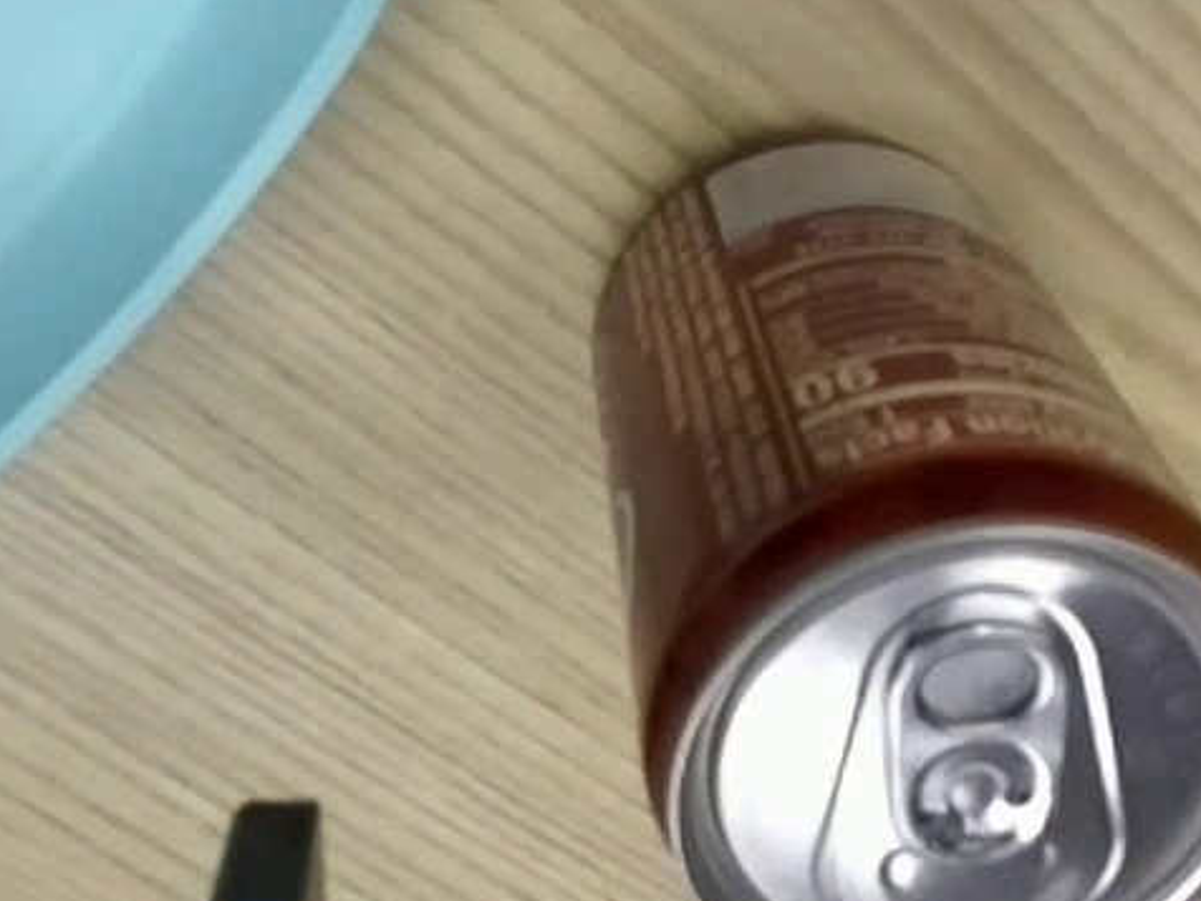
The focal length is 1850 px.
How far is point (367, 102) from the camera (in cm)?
22.8
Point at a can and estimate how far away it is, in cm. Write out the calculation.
Pixel: (947, 622)
Edge pixels: (645, 763), (1131, 419)
Size in pixels = sqrt((1131 - 645)^2 + (763 - 419)^2) = 595 px
True size: about 5.3 cm
Distance = focal length * true size / size in pixels = 1850 * 5.3 / 595 = 16.5 cm
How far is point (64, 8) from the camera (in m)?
0.222
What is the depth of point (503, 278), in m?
0.240
